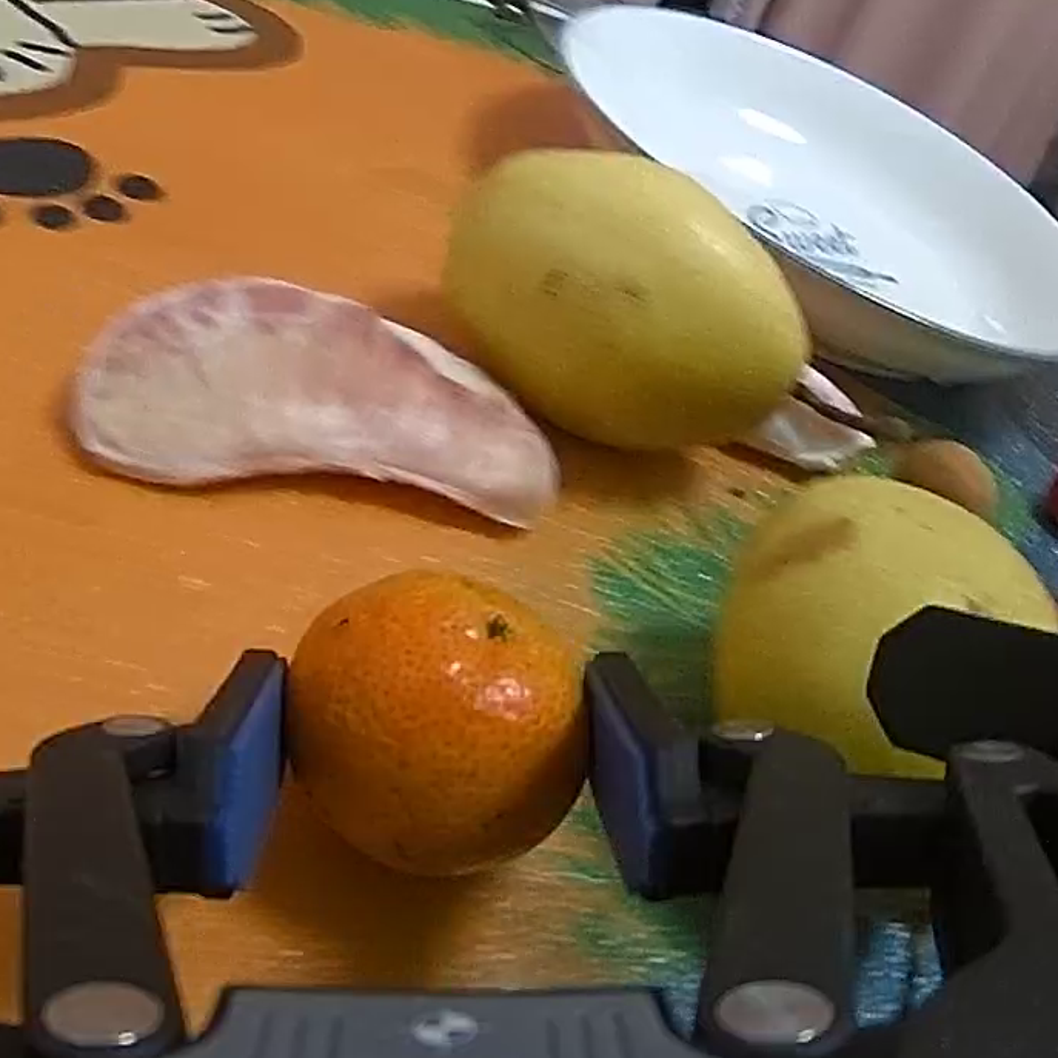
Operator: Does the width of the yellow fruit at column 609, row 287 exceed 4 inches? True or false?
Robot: false
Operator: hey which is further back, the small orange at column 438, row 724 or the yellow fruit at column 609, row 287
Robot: the yellow fruit
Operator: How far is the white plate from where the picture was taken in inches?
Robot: 15.6 inches
